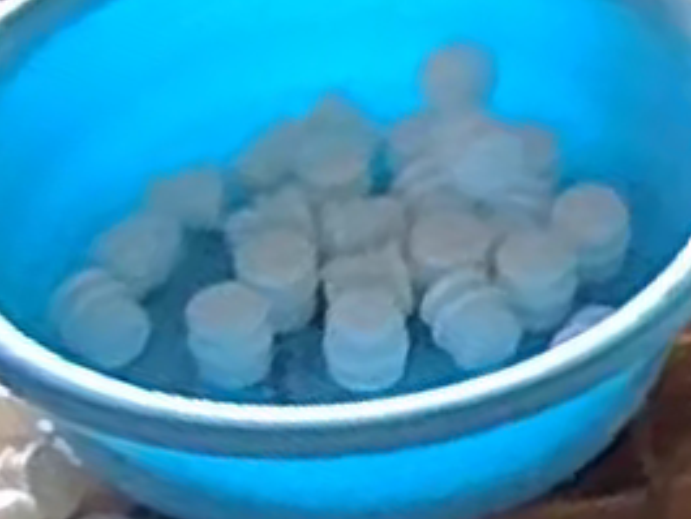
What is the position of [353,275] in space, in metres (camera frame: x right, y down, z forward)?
(0.004, 0.008, 0.925)

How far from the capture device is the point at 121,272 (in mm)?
948

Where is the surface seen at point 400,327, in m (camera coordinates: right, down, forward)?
(0.026, 0.032, 0.897)

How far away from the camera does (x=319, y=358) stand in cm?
91.7

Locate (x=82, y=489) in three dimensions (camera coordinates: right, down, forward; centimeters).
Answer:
(-12.2, 10.7, 88.7)

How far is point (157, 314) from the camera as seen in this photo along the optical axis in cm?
94.4

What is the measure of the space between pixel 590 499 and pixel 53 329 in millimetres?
271

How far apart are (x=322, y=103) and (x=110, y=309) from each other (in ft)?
0.522

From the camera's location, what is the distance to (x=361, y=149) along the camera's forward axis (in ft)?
3.216

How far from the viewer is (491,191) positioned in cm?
95.5

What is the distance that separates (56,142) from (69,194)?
1.09 inches

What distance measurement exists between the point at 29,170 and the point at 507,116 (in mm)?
243

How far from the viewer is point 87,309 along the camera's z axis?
0.931 metres

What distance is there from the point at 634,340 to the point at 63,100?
339 millimetres

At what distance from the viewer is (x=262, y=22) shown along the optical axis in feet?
3.284

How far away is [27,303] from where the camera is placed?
3.033ft

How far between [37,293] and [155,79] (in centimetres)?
13.1

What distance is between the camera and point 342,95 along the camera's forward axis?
1000 millimetres
